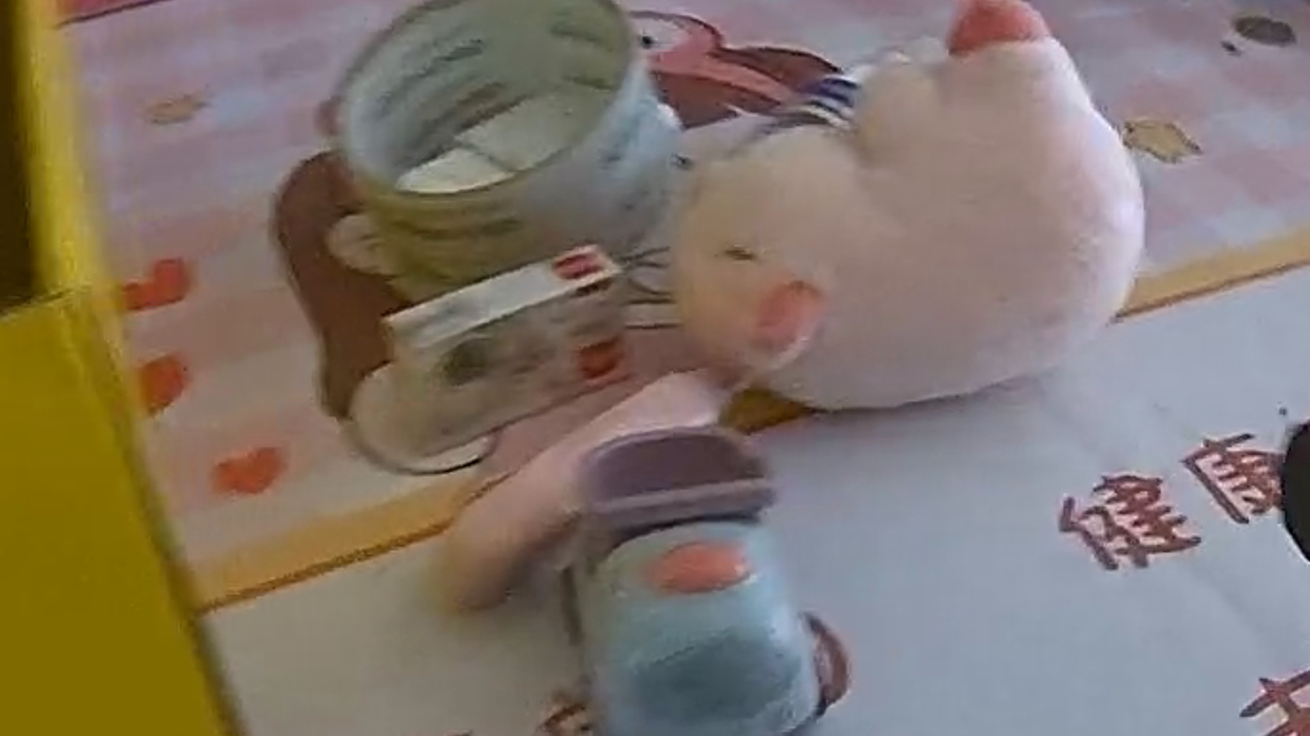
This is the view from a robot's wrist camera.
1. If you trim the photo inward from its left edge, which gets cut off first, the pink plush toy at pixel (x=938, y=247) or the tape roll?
The tape roll.
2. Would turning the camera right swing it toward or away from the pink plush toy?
Toward.
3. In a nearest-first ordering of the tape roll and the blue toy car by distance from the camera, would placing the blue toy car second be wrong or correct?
Wrong.
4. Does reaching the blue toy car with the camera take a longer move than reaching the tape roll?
No.
